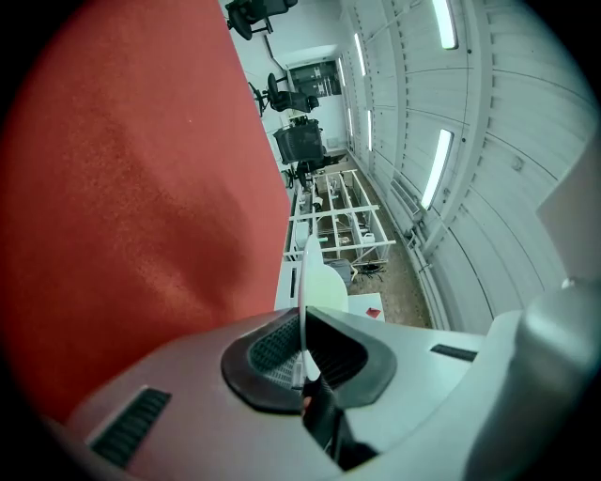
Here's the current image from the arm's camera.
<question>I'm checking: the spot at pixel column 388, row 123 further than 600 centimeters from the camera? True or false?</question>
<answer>False.</answer>
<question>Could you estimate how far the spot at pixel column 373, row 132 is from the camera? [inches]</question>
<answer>Close to 138.7 inches.</answer>
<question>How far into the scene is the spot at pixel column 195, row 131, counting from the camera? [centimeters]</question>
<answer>12.5 centimeters.</answer>
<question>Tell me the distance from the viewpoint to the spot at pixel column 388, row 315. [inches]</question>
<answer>About 74.9 inches.</answer>
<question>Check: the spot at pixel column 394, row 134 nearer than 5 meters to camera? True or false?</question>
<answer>True.</answer>
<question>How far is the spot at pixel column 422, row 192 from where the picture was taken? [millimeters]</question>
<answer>I'd say 2119 millimeters.</answer>
